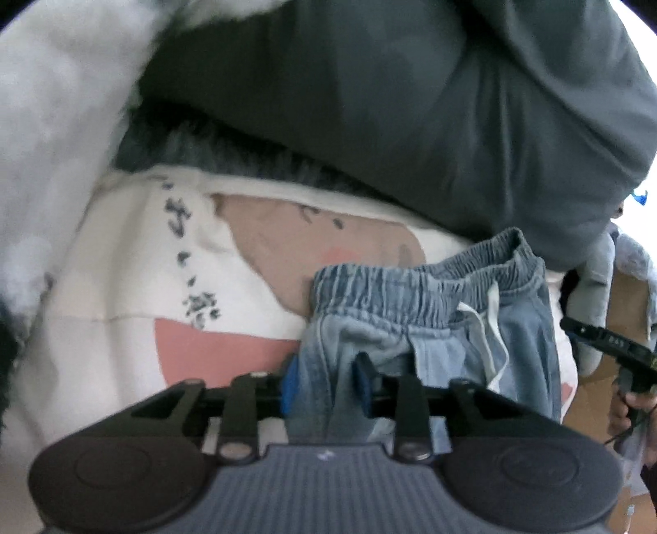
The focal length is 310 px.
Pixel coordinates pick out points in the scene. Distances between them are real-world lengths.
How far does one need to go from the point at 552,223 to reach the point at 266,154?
15.13 inches

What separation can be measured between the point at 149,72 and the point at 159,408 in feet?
0.64

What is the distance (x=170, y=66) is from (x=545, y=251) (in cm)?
51.0

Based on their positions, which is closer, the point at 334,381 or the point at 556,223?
the point at 334,381

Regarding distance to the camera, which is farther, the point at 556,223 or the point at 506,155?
the point at 556,223

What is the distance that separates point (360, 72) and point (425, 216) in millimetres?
193

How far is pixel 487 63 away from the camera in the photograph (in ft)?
0.60

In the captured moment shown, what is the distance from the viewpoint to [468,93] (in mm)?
200

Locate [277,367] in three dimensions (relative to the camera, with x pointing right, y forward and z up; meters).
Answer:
(-0.031, 0.167, -0.052)

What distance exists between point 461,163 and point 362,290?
0.598 ft

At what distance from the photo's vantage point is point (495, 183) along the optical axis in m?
0.27

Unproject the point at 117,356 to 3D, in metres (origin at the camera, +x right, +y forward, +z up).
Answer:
(-0.088, 0.097, -0.033)

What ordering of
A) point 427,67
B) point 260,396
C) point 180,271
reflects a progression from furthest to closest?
1. point 427,67
2. point 180,271
3. point 260,396

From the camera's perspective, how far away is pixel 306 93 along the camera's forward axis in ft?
0.57

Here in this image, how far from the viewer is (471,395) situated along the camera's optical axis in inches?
3.10

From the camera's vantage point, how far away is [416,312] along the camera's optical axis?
0.536ft

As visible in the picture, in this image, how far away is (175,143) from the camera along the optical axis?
6.88 inches

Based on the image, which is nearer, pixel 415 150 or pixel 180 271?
pixel 180 271

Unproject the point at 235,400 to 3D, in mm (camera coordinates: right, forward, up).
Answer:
(-27, 77, -35)

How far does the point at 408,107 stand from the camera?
0.647 ft

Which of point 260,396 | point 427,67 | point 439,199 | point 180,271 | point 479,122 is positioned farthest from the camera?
point 439,199

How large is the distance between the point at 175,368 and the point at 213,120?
185 millimetres

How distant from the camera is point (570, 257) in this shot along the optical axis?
401 millimetres
